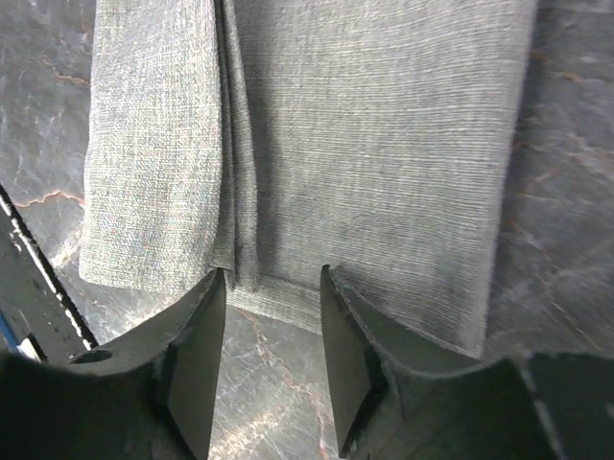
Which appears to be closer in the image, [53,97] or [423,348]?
[423,348]

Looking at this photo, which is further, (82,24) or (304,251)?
(82,24)

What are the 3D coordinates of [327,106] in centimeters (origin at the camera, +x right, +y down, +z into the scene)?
(0.7, -4.5, 15.2)

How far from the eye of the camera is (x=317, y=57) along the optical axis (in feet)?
0.493

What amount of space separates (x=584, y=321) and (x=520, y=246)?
1.13 inches

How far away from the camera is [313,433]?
17.5 centimetres

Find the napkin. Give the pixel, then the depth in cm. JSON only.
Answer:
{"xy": [352, 144], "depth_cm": 14.9}

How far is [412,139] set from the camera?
141mm

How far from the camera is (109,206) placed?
0.179m

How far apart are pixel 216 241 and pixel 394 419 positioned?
0.389 feet

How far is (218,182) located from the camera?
155 mm

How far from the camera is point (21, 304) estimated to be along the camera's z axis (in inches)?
9.58

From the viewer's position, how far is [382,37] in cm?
14.0

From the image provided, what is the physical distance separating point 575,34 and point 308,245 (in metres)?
0.106

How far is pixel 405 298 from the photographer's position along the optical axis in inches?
5.90

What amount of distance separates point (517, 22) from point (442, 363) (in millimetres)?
100

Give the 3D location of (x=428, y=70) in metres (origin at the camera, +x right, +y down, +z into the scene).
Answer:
(0.038, -0.051, 0.135)

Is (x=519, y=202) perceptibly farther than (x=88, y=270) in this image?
No
